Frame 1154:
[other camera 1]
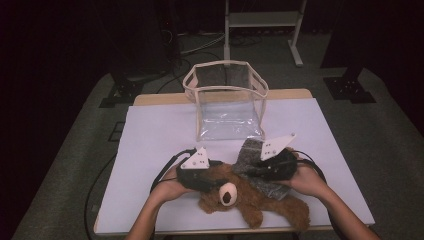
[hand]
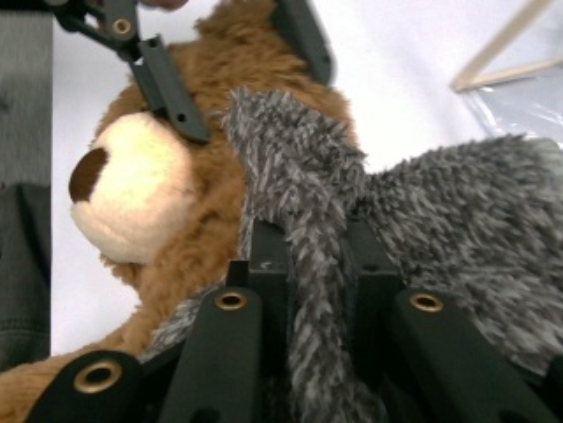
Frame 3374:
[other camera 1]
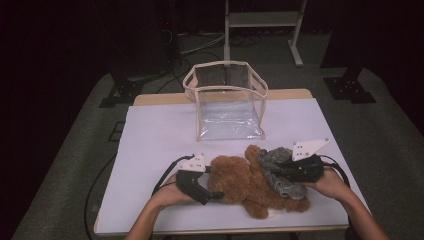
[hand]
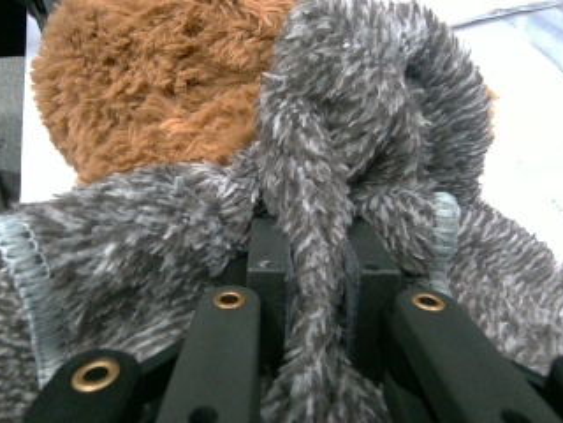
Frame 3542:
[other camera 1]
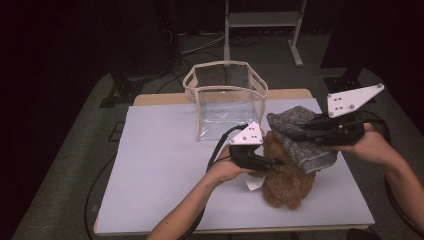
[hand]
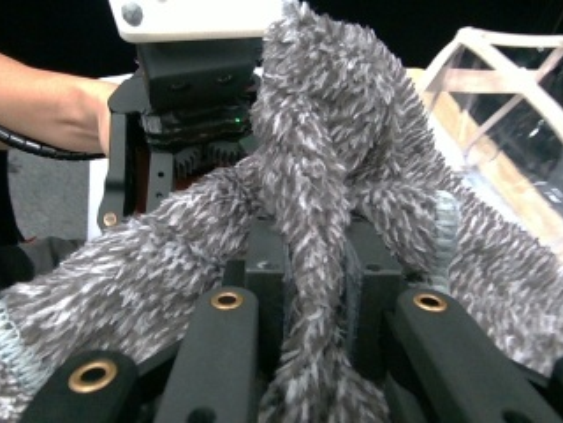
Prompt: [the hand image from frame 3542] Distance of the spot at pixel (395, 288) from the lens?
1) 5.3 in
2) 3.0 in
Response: 2

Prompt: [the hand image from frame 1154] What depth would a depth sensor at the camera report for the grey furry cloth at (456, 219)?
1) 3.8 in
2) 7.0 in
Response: 1

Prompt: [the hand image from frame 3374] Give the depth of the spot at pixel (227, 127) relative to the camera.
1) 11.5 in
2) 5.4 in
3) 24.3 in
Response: 2

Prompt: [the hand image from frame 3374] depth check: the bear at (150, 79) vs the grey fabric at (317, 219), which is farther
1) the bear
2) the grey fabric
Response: 1

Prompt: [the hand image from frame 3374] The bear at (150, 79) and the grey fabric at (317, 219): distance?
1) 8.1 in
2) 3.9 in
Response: 2

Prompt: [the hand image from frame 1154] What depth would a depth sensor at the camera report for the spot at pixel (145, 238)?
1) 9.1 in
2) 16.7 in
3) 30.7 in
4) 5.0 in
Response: 4

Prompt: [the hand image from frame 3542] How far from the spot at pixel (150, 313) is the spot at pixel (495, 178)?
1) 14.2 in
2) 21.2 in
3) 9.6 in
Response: 2

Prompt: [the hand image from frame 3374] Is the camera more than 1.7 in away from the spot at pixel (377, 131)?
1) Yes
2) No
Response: 1

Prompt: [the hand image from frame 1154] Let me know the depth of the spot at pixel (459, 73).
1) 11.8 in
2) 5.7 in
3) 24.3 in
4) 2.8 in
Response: 1

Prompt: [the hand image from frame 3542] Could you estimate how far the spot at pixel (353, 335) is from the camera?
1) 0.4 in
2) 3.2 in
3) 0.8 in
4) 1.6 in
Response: 2

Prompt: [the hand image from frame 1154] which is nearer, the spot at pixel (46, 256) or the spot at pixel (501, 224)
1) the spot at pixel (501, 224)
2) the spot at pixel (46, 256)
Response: 1

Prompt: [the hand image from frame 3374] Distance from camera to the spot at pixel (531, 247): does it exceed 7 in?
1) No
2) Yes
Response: 1

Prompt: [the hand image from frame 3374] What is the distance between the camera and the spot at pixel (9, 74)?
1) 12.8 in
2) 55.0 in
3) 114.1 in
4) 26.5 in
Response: 2

